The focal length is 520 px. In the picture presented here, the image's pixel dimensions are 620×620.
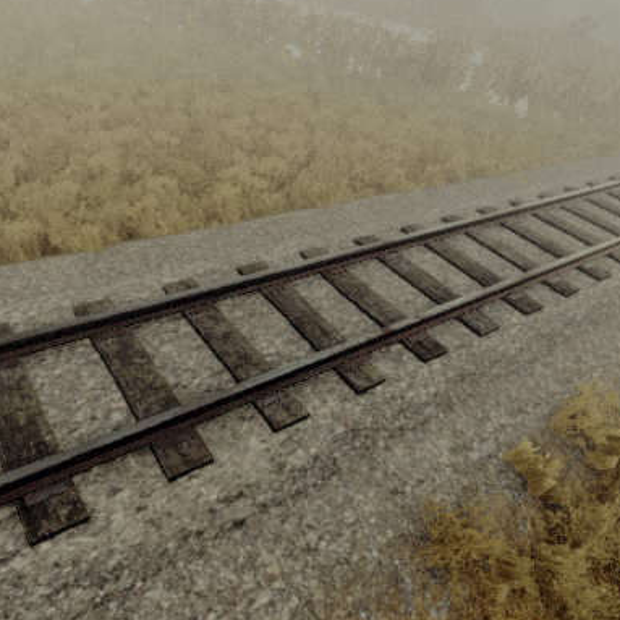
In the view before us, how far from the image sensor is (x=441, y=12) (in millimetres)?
32646

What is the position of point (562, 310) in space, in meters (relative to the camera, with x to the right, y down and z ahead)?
(3.60, -0.01, 7.42)

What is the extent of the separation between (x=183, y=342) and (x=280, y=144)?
6.83 metres

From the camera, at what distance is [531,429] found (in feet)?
18.5

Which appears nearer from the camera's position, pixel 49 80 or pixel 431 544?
pixel 431 544

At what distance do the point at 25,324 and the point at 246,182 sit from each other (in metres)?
5.06

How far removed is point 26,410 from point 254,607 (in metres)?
2.54

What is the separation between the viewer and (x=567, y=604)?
4.49m

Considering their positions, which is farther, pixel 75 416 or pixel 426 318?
pixel 426 318

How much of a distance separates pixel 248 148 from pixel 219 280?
555 cm

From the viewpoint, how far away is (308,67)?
17.6m

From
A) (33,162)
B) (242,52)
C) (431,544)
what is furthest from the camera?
(242,52)

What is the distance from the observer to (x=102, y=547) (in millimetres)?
3784

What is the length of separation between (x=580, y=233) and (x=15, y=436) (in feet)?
30.8

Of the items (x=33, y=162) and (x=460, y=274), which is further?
(x=33, y=162)

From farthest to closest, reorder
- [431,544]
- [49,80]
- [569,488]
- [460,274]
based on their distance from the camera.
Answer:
[49,80] > [460,274] > [569,488] > [431,544]

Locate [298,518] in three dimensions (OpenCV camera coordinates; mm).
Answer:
(-97, 1740, 4366)

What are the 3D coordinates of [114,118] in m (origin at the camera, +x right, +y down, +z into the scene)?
(-4.33, -4.23, 11.33)

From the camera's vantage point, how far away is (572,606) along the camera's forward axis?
14.8 feet

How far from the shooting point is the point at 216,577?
389 cm

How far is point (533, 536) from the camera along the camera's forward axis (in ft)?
16.4

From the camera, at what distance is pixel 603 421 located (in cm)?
555
